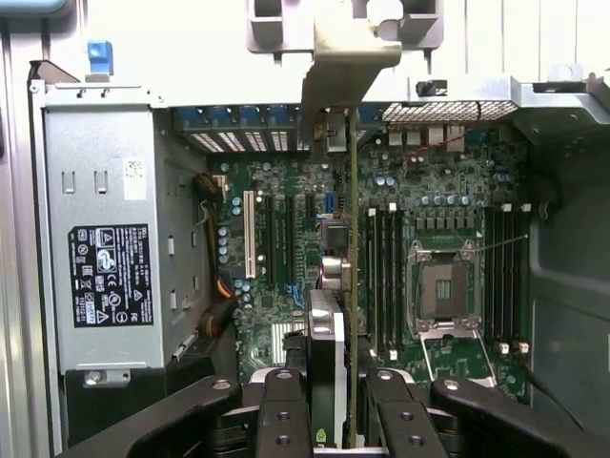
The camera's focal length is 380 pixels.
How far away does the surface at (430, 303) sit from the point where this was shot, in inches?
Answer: approx. 15 in
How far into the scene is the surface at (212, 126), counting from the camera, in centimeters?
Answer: approx. 27 cm
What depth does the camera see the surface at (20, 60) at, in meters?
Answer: approx. 0.39 m
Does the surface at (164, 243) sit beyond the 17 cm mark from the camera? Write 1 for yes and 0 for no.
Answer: 1
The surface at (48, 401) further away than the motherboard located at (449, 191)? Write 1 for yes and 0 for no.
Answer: 0
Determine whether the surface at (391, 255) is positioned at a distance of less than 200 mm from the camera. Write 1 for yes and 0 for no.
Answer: 0
